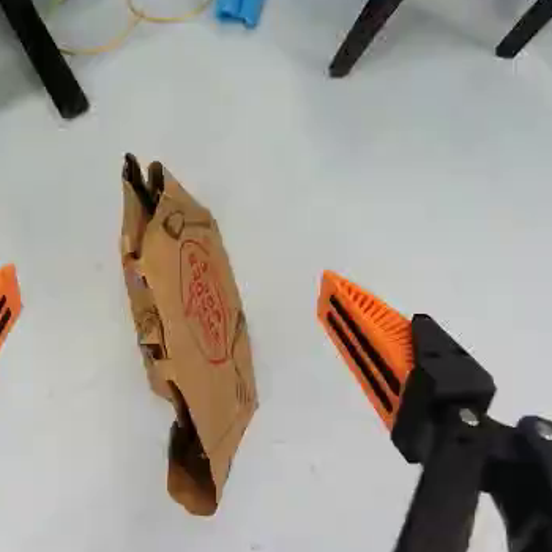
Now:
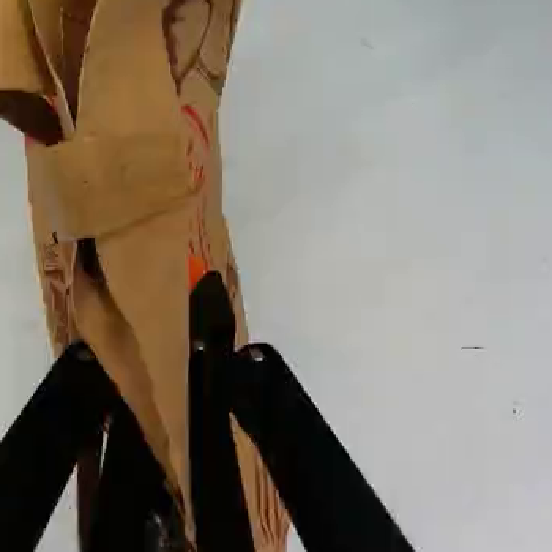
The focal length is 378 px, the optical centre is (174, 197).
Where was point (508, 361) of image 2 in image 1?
hidden
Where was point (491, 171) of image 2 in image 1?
[394, 227]
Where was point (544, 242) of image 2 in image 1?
[451, 270]
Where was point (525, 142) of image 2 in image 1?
[414, 203]
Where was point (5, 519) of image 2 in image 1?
on the gripper
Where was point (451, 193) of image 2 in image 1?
[369, 246]
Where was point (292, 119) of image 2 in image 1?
[247, 215]
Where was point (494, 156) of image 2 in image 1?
[393, 217]
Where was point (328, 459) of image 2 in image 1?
on the gripper
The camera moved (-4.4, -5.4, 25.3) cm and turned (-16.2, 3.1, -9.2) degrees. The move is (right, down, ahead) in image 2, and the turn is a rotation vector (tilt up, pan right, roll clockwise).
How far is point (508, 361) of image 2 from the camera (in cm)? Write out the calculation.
Match in image 1: hidden, so can't triangulate
Estimated depth ≈ 51.9 cm
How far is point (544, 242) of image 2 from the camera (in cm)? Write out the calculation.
Match in image 1: (451, 270)
Lens distortion: too large to triangulate
Estimated depth ≈ 53.1 cm
